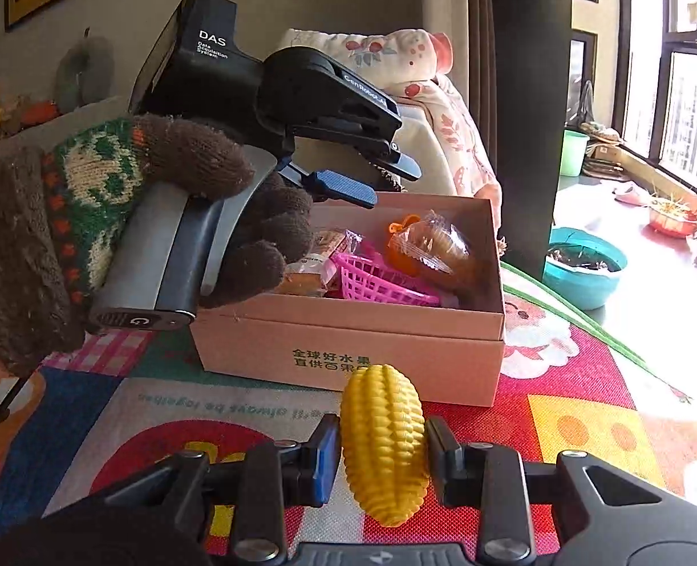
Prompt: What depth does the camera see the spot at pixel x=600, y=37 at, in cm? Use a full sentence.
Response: The camera is separated from the spot at pixel x=600, y=37 by 265.2 centimeters.

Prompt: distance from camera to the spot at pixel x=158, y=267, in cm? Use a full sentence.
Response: In camera coordinates, the spot at pixel x=158, y=267 has a depth of 15.5 centimeters.

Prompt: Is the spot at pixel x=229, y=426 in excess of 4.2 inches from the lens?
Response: yes

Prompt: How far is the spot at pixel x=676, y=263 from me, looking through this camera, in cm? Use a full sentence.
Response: In camera coordinates, the spot at pixel x=676, y=263 has a depth of 154.5 centimeters.

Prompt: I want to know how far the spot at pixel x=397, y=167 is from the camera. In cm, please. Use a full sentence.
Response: The spot at pixel x=397, y=167 appears at a camera distance of 28.1 centimeters.

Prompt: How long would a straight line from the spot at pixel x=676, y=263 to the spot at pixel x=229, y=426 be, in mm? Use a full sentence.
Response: The actual distance between the spot at pixel x=676, y=263 and the spot at pixel x=229, y=426 is close to 2059 millimeters.

